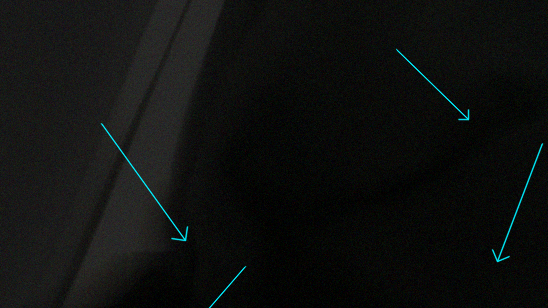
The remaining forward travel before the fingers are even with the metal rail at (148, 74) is 0.067 m.
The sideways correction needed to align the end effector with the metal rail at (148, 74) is 0.023 m left.
